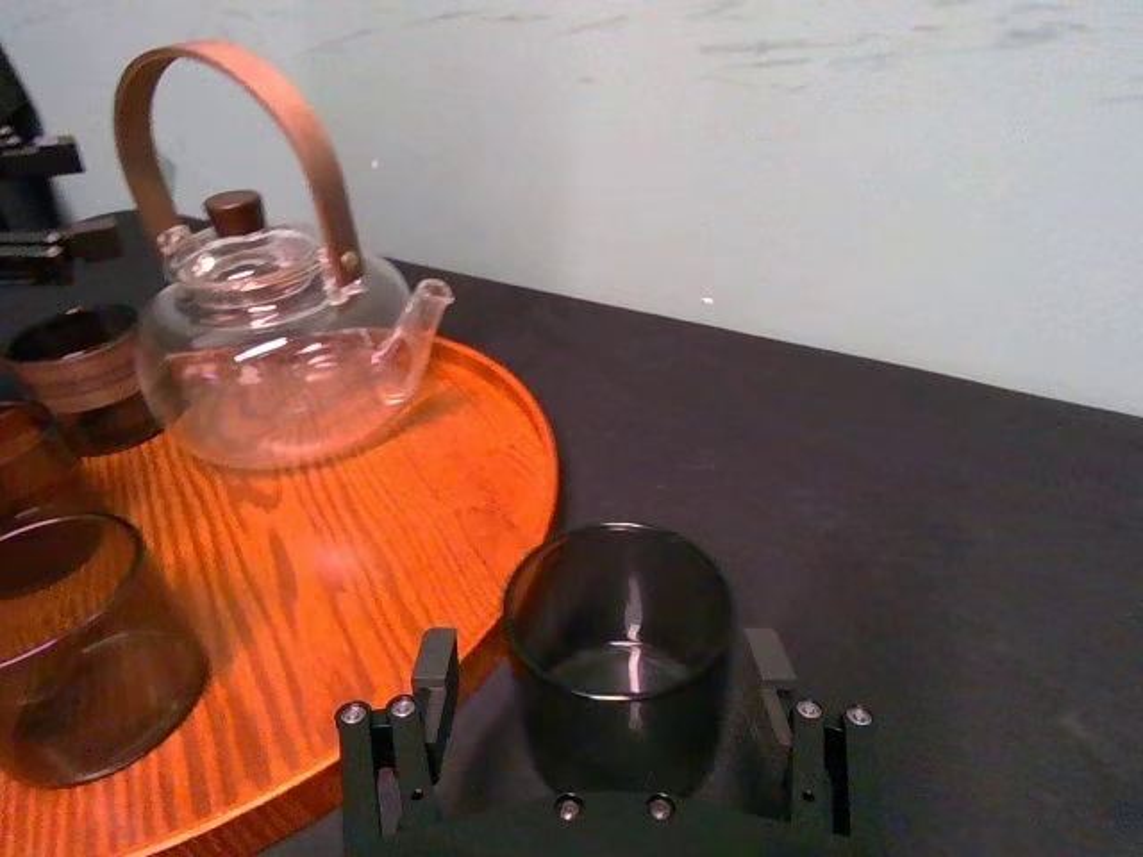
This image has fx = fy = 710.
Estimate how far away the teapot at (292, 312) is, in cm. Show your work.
True size ≈ 17.6 cm
Opposite edges: (270, 65), (306, 461)
Apparent size = √((306 - 270)² + (461 - 65)²) = 398 px
Depth = focal length × true size / apparent size = 710 × 17.6 / 398 = 31.4 cm
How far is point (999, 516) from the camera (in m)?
0.30
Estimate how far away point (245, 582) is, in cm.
29.3
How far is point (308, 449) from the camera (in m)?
0.34
